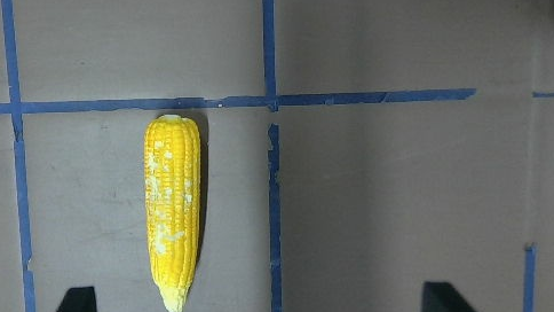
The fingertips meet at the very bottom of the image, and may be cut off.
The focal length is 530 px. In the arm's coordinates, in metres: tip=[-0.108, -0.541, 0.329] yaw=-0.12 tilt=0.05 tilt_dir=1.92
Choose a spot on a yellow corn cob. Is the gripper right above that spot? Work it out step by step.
Yellow corn cob: pixel (171, 135)
Spot straight below the gripper: (238, 142)
Offset right in the picture: about -0.057 m
Offset up in the picture: about 0.013 m
Picture right, in the arm's axes = (cos(yaw), sin(yaw)) = (cos(-0.12), sin(-0.12)) = (0.993, -0.120)
Picture up, in the arm's axes = (-sin(yaw), cos(yaw)) = (0.120, 0.993)
Move = offset right * picture right + offset up * picture up = -0.057 * (0.993, -0.120) + 0.013 * (0.120, 0.993) = (-0.055, 0.020) m
Goal = tip + move = (-0.108, -0.541) + (-0.055, 0.020) = (-0.163, -0.521) m
Length of the move = sqrt((-0.055)^2 + 0.020^2) = 0.059 m
Lined up (within 0.02 m)? 0.059 >= 0.02, so no
